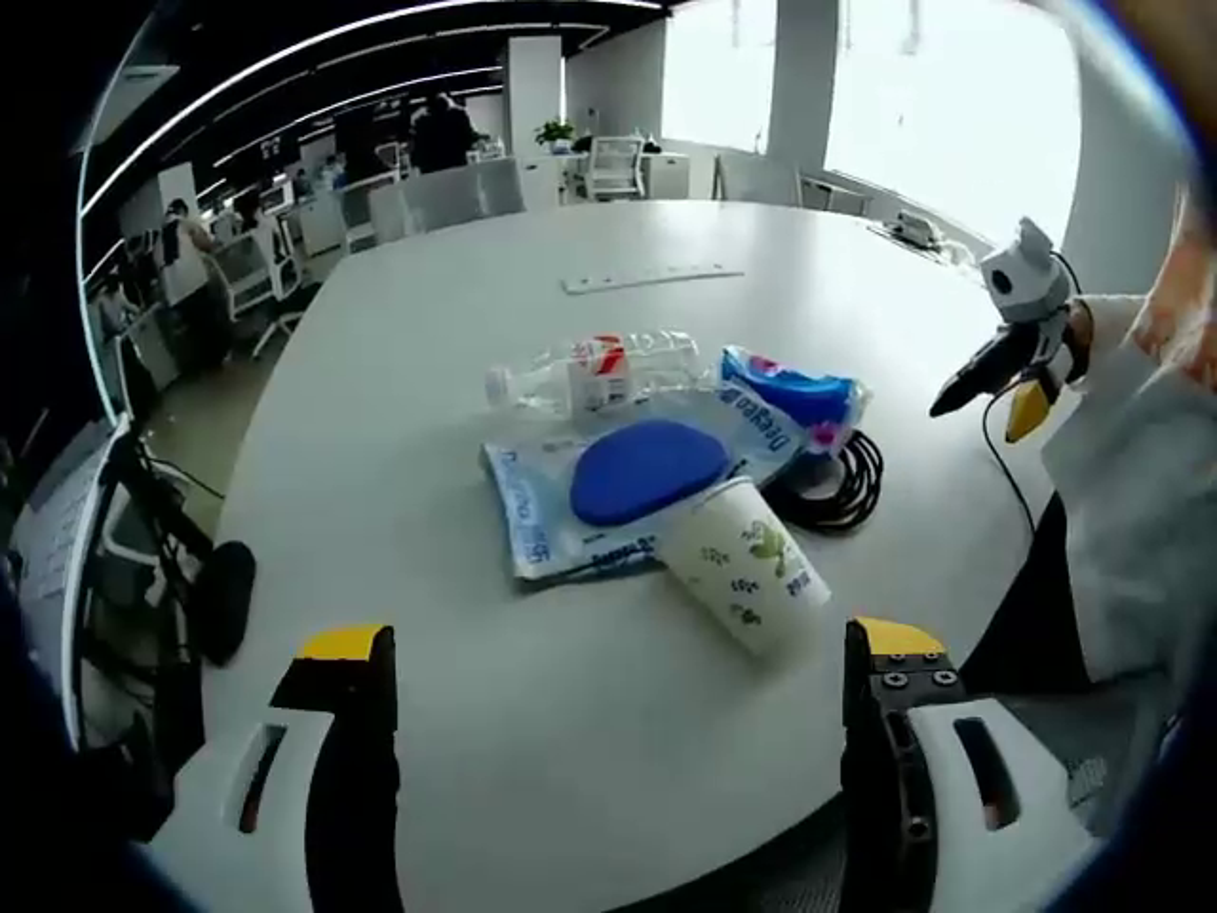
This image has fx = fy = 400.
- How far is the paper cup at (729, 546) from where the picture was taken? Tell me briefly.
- About 18.4 centimetres.
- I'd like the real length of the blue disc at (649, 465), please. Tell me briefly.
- I make the blue disc at (649, 465) about 11.0 centimetres.
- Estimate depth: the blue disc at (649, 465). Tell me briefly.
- Around 27.2 centimetres.
